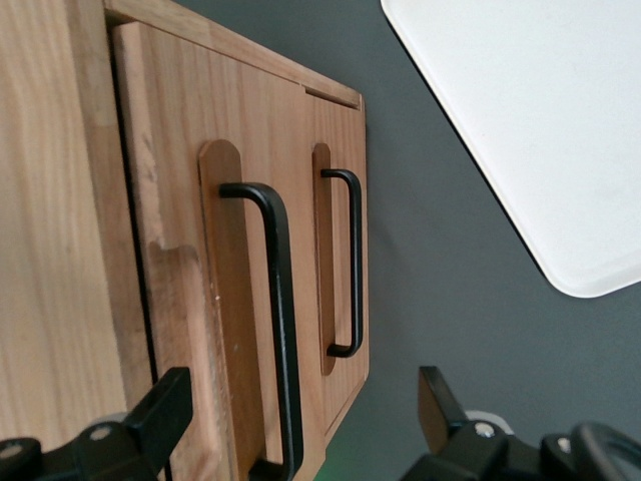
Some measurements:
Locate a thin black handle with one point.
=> column 278, row 330
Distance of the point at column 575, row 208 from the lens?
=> approx. 35.8 centimeters
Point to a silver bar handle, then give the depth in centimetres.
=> no silver bar handle in this image
